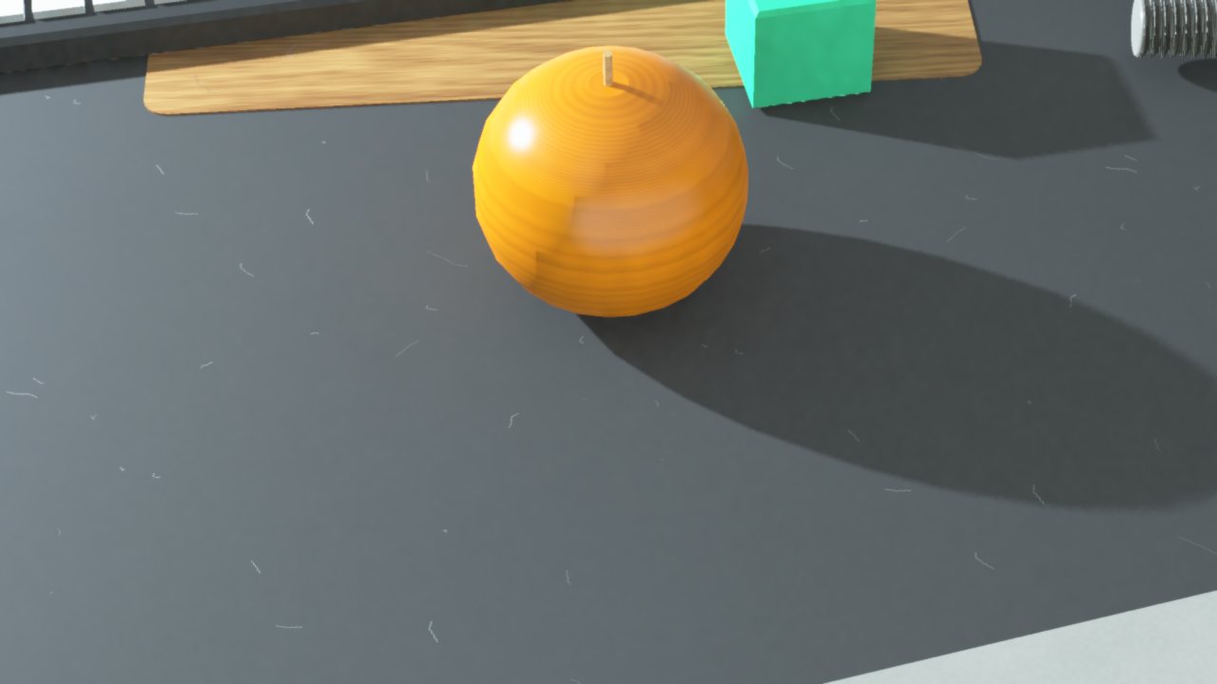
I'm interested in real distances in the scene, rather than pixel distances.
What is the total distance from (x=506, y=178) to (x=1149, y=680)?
14.71 inches

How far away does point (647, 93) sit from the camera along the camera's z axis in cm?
71.5

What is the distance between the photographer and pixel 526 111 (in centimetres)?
71.8

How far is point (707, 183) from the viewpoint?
0.714 m

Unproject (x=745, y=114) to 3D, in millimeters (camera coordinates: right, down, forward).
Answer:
(43, -71, 817)

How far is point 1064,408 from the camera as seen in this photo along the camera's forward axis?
0.725 meters

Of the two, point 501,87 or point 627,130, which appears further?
point 501,87

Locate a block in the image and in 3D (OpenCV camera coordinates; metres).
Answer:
(801,47), at (0.059, -0.090, 0.803)

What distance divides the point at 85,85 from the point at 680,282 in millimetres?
224

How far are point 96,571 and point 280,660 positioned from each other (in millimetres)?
59

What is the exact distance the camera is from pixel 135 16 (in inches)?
32.88

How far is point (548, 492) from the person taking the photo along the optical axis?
707 millimetres

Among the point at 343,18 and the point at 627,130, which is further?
the point at 343,18

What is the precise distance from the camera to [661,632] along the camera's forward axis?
26.46 inches

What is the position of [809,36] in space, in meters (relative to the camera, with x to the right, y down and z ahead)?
(0.061, -0.093, 0.800)

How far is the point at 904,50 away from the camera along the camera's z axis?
0.837 meters

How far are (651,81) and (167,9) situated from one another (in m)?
0.196
